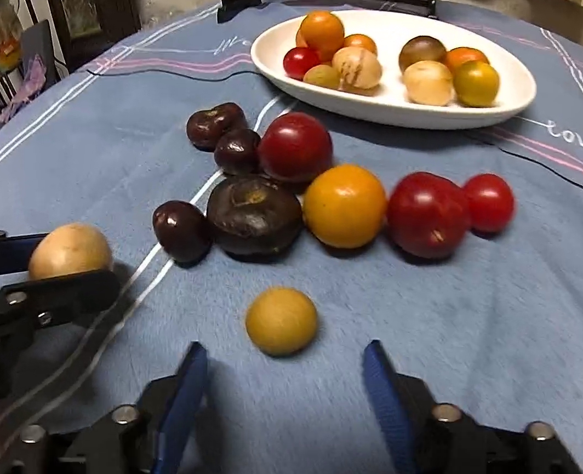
Pick the nearer of the spot at pixel (232, 208) and the spot at pixel (413, 439).
spot at pixel (413, 439)
What's the z-distance of the spot at pixel (58, 371) from the camera in cm? Just the number.
12.4
Is the spot at pixel (526, 114) nearer to the point the photo was taken from than the spot at pixel (291, 23)? (yes/no)
Yes.
Distance of the spot at pixel (49, 95) from camera < 20 centimetres? (yes/no)
No.
